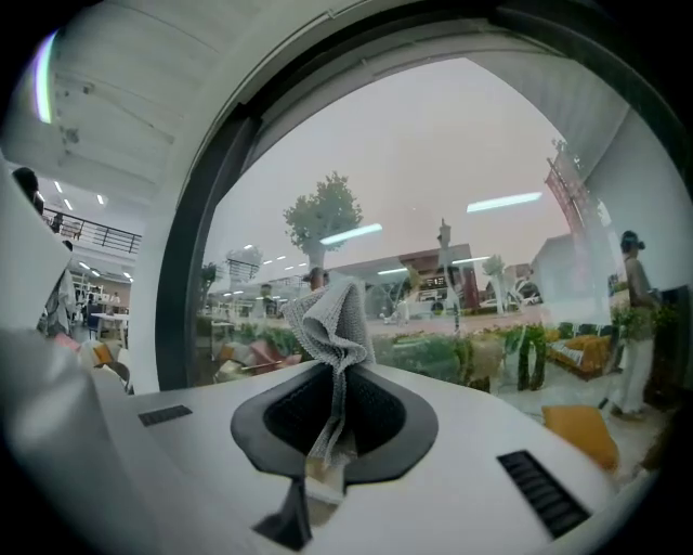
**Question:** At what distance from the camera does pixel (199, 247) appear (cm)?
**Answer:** 55.5cm

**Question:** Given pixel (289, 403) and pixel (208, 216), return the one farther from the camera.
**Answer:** pixel (208, 216)

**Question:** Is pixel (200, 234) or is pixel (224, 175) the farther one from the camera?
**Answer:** pixel (224, 175)

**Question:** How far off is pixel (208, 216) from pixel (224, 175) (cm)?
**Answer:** 26.5cm

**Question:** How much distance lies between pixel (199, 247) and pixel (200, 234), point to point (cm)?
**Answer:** 6.0cm

